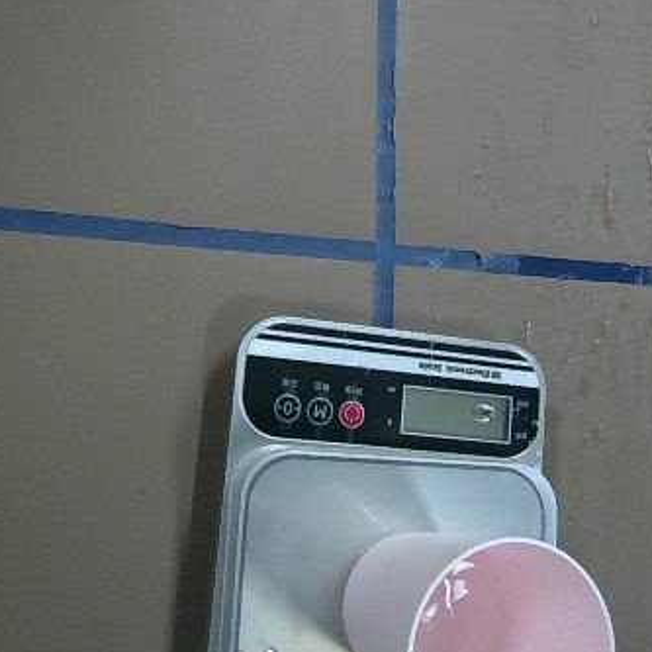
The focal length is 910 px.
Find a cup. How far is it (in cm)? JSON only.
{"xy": [498, 621], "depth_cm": 35.0}
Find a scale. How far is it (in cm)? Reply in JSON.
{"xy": [372, 433], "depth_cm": 39.8}
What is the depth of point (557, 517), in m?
0.441
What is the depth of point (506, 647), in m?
0.348
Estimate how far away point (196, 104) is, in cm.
41.0
